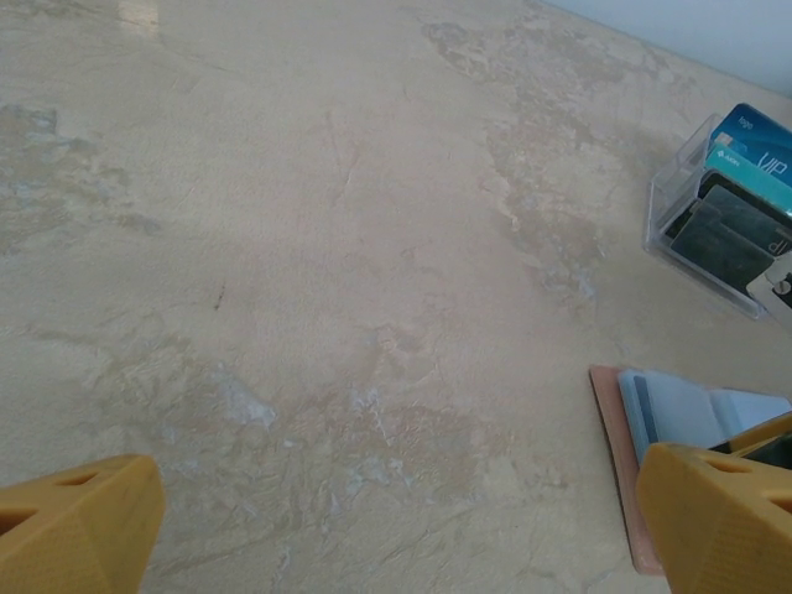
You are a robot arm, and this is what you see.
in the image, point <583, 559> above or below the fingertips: below
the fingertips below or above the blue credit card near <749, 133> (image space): below
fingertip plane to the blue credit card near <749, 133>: 32.2 centimeters
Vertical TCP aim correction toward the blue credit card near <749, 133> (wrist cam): up
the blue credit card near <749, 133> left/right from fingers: right: 27.6 centimeters
